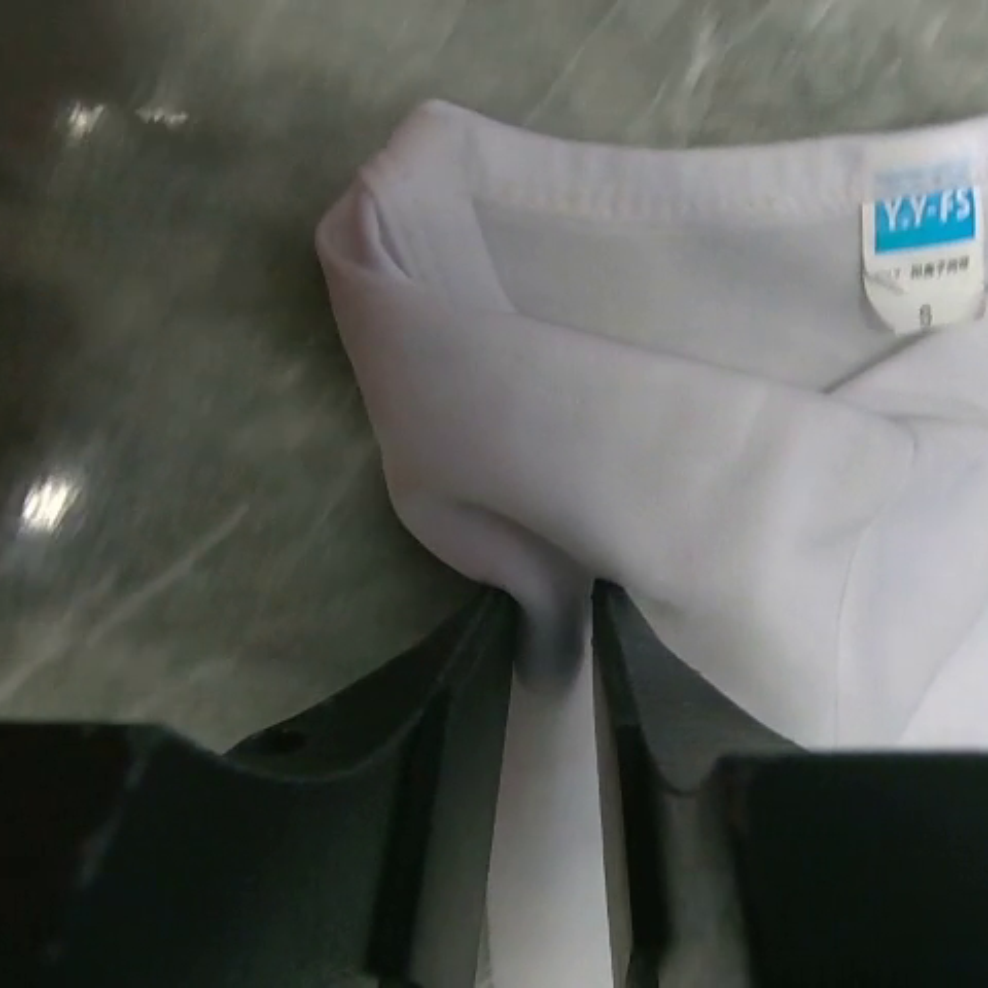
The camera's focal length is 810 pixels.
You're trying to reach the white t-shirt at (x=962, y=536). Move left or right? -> Pretty sure it's right.
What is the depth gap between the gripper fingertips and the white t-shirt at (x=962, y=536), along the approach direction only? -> The white t-shirt at (x=962, y=536) is 0.039 m ahead.
